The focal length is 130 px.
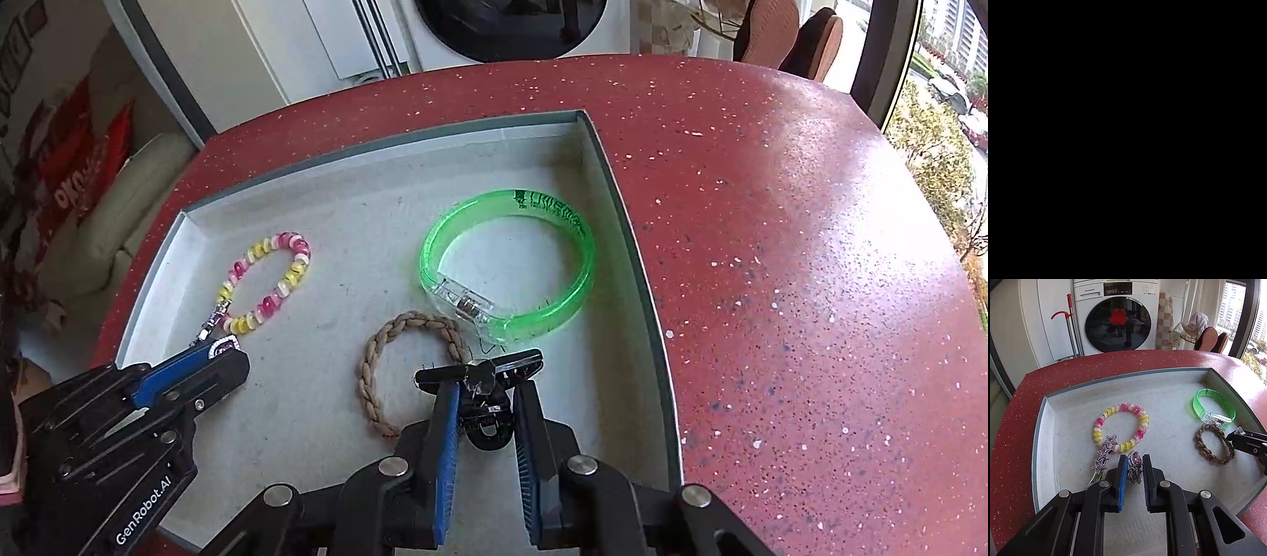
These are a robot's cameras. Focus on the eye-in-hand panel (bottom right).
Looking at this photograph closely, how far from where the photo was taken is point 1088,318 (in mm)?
707

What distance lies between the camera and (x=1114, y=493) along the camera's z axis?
68 millimetres

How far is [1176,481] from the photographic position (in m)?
0.118

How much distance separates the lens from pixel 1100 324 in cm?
76.7

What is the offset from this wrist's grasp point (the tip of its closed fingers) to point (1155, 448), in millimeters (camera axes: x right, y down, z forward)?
(24, -7, 14)

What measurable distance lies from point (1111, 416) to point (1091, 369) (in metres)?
0.148

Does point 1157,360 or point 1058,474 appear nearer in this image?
point 1058,474

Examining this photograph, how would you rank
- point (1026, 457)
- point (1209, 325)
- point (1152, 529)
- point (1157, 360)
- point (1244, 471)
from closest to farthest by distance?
point (1152, 529)
point (1244, 471)
point (1026, 457)
point (1157, 360)
point (1209, 325)

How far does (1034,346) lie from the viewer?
1.808 feet

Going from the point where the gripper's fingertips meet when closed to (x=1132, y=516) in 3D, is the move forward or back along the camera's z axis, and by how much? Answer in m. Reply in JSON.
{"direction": "back", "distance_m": 0.030}

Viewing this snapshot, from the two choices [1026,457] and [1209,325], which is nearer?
[1026,457]

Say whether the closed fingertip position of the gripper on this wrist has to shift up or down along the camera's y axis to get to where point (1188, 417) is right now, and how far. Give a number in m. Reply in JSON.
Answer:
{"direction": "up", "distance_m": 0.043}

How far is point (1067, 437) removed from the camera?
156mm

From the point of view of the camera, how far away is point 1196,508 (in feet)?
0.179

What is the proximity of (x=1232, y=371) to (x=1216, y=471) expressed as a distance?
1.072ft

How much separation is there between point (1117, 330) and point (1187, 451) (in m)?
0.995

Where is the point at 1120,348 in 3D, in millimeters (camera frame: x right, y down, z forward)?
(-74, -564, 967)

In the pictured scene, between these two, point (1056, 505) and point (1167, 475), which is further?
point (1167, 475)

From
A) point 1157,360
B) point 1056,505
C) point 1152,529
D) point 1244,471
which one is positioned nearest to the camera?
point 1056,505

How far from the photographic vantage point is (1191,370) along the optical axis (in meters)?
0.200

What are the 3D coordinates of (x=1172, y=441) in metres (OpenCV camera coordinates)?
(0.052, 0.028, 0.147)

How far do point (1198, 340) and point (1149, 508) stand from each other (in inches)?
34.97

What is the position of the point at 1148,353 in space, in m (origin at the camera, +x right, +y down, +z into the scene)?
(0.049, -0.163, 0.305)

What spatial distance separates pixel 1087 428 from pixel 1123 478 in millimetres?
98

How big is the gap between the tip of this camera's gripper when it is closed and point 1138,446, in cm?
1.9

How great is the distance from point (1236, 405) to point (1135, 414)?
0.556ft

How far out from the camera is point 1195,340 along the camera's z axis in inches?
26.84
